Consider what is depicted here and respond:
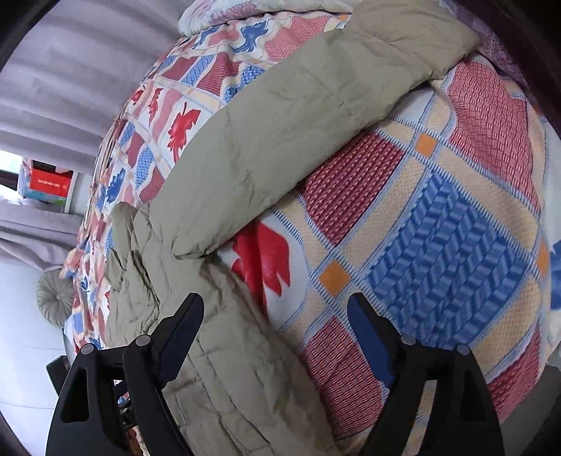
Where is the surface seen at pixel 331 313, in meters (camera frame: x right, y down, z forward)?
(0.041, 0.053, 0.145)

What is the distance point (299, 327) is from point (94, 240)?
88.3cm

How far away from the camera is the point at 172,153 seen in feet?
1.159

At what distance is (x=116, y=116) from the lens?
26.94 inches

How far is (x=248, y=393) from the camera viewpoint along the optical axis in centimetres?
15.8

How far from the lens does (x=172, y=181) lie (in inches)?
10.77

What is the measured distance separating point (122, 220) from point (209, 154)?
0.292m

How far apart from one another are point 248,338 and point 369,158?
0.570 feet

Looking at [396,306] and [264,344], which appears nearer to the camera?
[396,306]

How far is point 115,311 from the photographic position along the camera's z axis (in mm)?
405

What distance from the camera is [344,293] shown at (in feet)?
0.466

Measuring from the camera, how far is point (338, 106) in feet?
0.476

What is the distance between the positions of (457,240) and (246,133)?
193mm

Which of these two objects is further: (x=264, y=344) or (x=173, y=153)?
(x=173, y=153)

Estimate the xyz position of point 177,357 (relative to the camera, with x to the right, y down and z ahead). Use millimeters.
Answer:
(-41, 49, 74)

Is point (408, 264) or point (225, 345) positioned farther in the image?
point (225, 345)

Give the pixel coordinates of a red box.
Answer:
(49, 182)

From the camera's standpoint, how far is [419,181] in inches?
4.71
